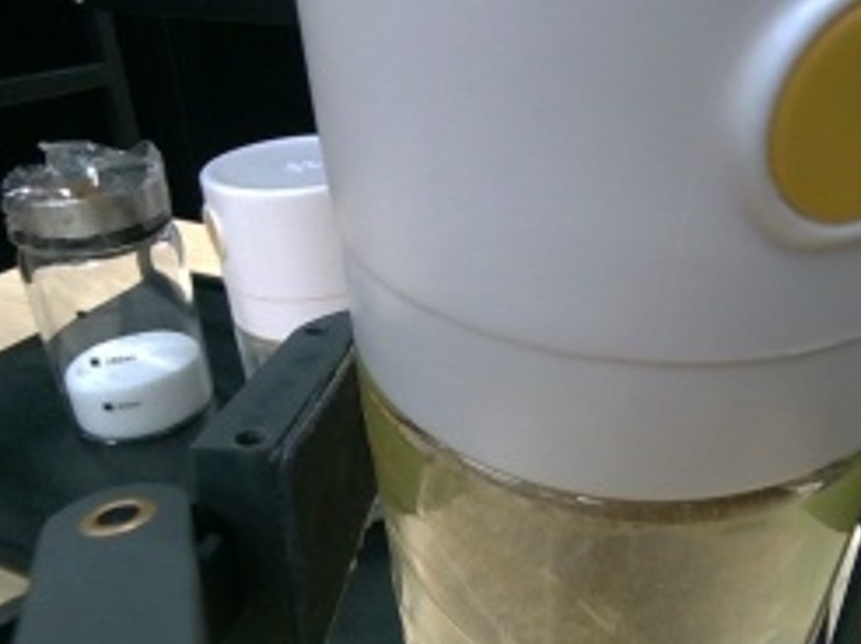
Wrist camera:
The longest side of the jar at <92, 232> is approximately 12.0 centimeters.
